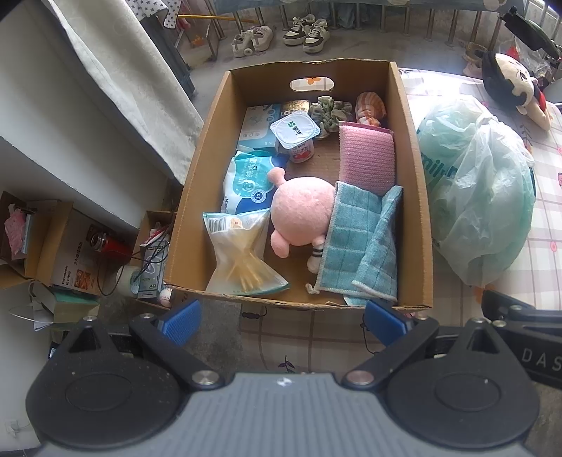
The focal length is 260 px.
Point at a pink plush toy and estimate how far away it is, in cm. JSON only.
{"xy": [301, 214], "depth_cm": 32.1}
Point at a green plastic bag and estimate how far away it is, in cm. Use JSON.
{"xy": [481, 190], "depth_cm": 23.3}
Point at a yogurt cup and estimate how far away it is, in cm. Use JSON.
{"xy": [295, 135], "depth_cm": 38.1}
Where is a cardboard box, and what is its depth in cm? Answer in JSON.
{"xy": [417, 196], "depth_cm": 26.2}
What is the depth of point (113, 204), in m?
0.732
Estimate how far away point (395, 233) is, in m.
0.320
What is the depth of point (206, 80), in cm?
124.8
